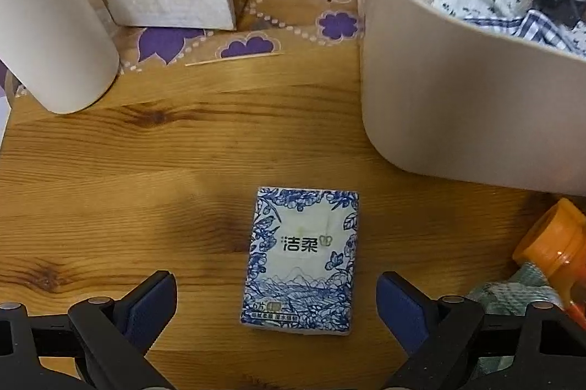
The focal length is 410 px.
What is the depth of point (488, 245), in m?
0.187
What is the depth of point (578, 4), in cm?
13.1
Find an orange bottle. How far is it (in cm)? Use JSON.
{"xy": [576, 252], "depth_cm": 14.4}
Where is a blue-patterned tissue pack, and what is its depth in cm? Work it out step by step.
Position in the image: (301, 260)
Opposite edges: (295, 333), (304, 188)
Apparent size = √((304 - 295)² + (333 - 188)²) = 145 px
Actual size ≈ 6.4 cm
Depth = focal length · actual size / apparent size = 410 · 6.4 / 145 = 18.1 cm
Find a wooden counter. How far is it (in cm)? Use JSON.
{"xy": [168, 150], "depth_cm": 22.6}
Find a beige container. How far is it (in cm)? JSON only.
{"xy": [455, 95], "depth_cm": 12.4}
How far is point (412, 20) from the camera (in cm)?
10.5
